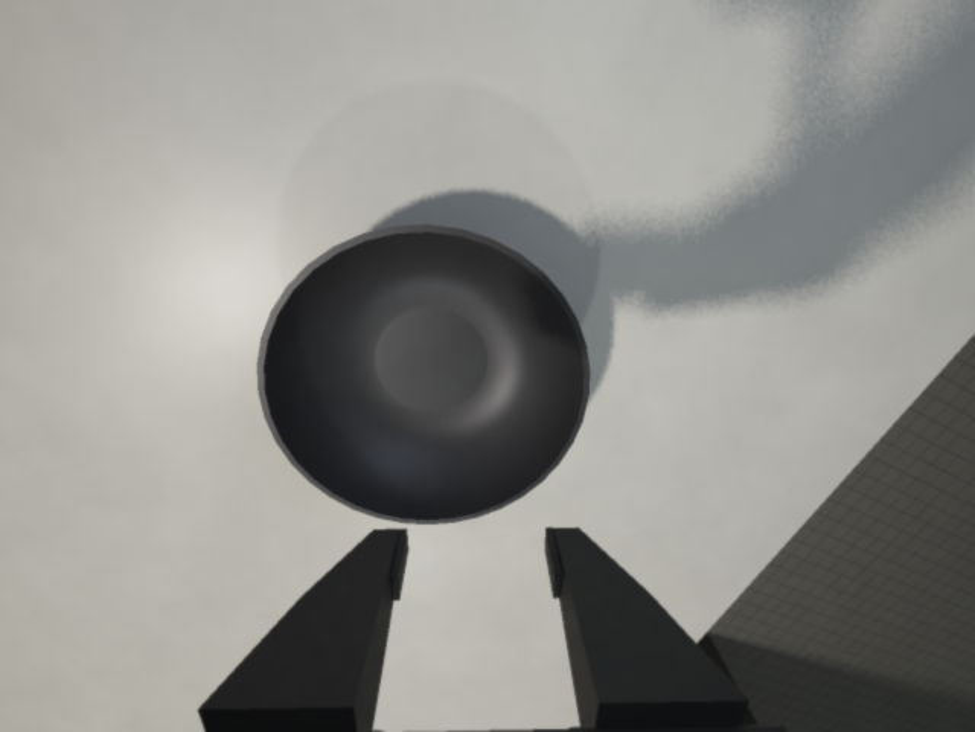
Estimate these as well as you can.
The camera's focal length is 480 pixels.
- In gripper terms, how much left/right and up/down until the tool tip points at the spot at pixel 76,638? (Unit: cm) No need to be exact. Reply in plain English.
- Centering the claw on the spot at pixel 76,638 means moving it 28 cm left and 20 cm down.
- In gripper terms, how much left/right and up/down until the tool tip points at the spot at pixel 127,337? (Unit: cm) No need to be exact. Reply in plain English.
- Centering the claw on the spot at pixel 127,337 means moving it 18 cm left and 2 cm up.
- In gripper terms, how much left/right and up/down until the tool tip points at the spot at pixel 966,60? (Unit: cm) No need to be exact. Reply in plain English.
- Centering the claw on the spot at pixel 966,60 means moving it 23 cm right and 15 cm up.
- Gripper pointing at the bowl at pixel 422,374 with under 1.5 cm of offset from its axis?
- no
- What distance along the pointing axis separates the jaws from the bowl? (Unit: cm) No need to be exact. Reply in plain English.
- In the pointing direction, the distance still to close between the jaws and the bowl is 13 cm.
